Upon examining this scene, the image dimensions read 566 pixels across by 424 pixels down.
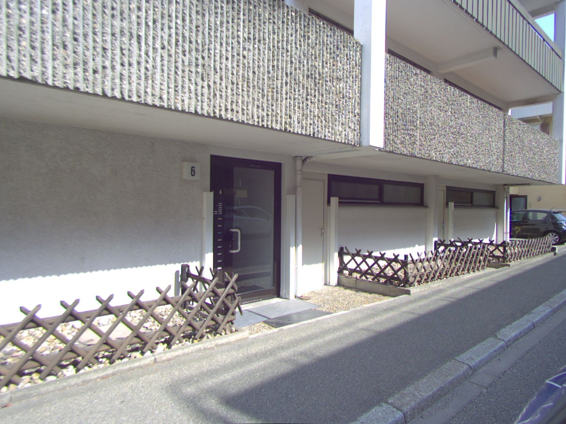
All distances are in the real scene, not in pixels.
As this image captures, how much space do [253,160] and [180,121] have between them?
6.38 feet

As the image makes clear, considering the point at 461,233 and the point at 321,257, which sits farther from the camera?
the point at 461,233

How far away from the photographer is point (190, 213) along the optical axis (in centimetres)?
472

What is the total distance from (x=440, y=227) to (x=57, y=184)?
921 cm

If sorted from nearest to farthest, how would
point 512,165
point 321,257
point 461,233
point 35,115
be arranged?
point 35,115 < point 321,257 < point 512,165 < point 461,233

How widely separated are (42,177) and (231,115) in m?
2.11

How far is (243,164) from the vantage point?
5.34 m

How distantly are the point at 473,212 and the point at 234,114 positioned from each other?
1005 cm

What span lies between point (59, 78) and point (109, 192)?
5.99 ft

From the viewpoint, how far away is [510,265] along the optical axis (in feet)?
28.4

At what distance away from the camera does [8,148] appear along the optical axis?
3.43 metres

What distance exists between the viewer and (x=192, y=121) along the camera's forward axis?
11.7ft

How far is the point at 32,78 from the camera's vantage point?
231 centimetres

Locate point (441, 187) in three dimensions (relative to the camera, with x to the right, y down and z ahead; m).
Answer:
(4.40, -0.66, 9.86)

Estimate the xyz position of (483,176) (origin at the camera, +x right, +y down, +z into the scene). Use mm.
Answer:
(5583, -946, 9889)

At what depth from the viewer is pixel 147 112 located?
10.5 feet

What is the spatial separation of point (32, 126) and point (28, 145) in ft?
0.65

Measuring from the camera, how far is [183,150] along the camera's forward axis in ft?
15.2

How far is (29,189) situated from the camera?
3543 mm

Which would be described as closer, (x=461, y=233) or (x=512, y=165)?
(x=512, y=165)

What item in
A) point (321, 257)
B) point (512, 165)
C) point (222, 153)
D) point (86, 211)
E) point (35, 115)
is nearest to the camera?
point (35, 115)

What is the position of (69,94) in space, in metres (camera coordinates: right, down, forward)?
(-1.65, -0.88, 2.67)

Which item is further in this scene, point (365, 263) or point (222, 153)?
point (365, 263)
